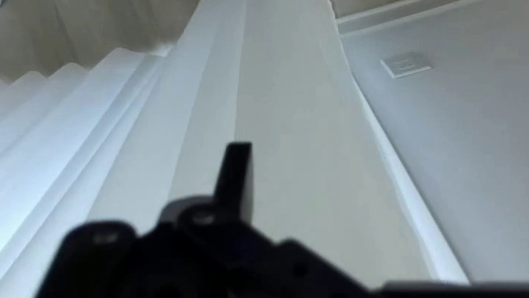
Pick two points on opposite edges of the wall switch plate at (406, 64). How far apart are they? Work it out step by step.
Real size ≈ 7.6 cm
Edge pixels: (387, 69), (425, 58)
Size in the image = √((425 − 387)² + (69 − 58)²) = 40 px
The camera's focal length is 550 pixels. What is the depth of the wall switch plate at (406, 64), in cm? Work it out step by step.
Depth = focal length × real size / size in the image = 550 × 7.6 / 40 = 104.5 cm
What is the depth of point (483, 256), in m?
0.53
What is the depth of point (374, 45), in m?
1.24
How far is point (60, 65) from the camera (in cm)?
148.5
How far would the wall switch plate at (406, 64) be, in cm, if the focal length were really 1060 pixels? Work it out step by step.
Depth = focal length × real size / size in the image = 1060 × 7.6 / 40 = 201.4 cm
